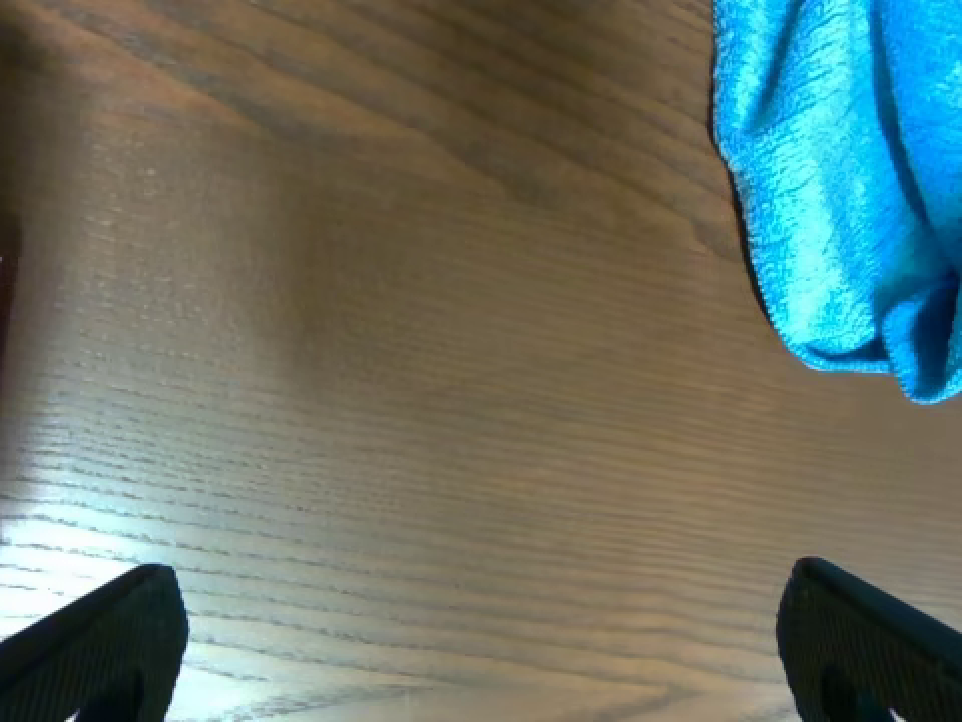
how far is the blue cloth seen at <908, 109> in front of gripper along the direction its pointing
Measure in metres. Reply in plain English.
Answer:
Measured along the approach axis, the fingertips are short of the blue cloth seen at <908, 109> by 0.216 m.
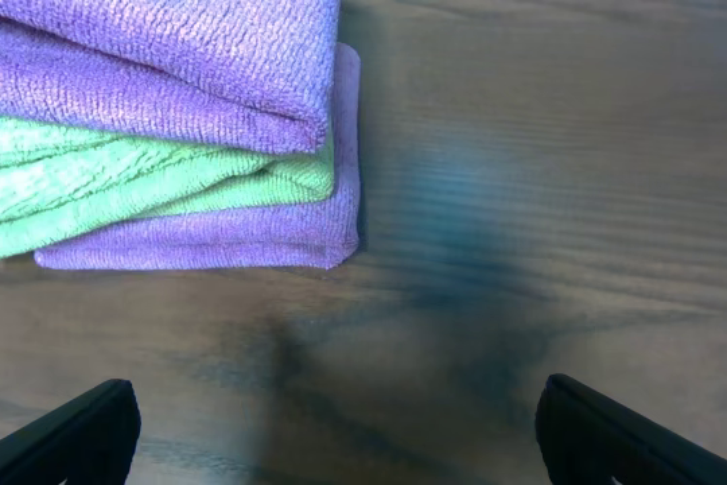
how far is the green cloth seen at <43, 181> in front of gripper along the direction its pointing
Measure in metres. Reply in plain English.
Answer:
Measured along the approach axis, the fingertips are short of the green cloth seen at <43, 181> by 0.076 m.
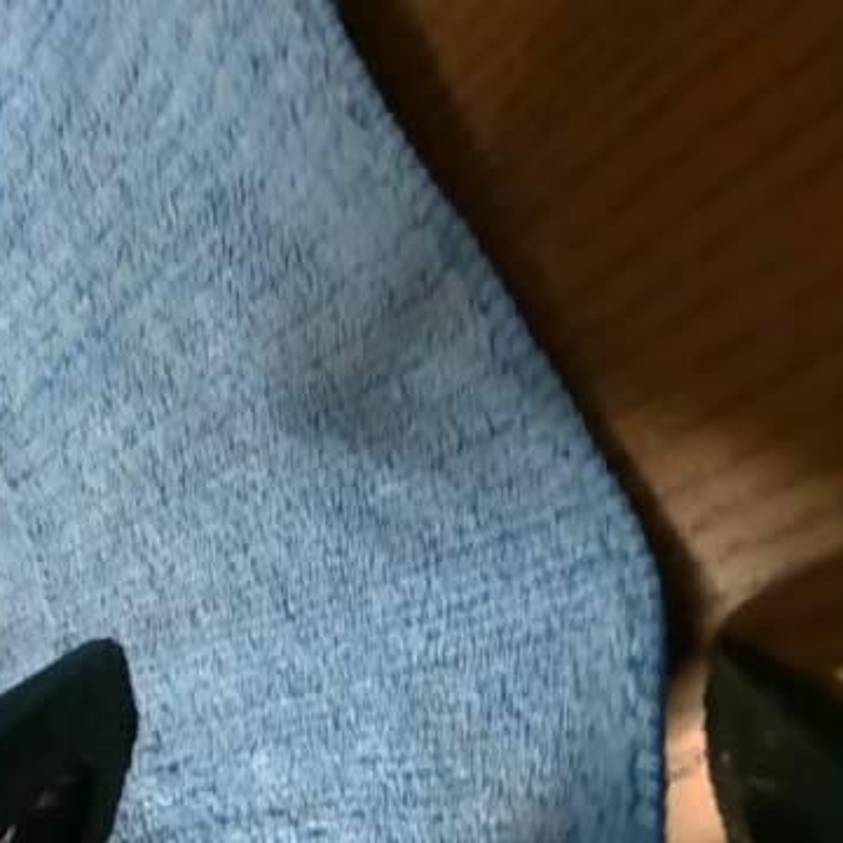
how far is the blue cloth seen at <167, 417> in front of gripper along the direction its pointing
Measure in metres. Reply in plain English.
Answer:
Measured along the approach axis, the fingertips are short of the blue cloth seen at <167, 417> by 0.055 m.
